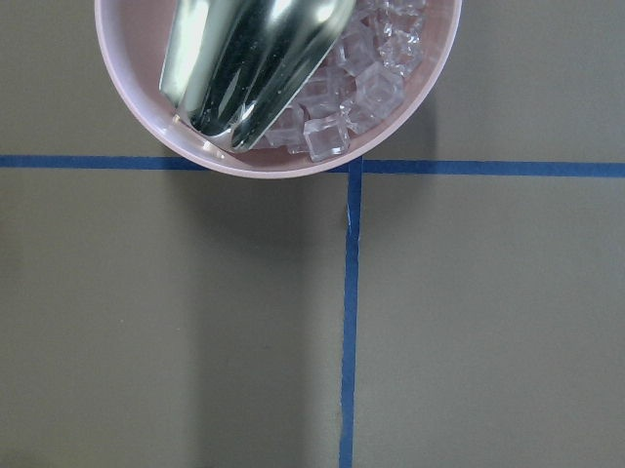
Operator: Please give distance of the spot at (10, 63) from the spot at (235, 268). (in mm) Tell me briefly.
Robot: Approximately 247 millimeters.
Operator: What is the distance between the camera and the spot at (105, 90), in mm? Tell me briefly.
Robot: Depth: 354 millimeters.
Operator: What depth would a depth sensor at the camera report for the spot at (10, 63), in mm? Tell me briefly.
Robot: The spot at (10, 63) sits about 362 millimeters away.
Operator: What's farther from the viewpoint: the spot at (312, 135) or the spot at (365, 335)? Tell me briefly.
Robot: That's the spot at (365, 335).
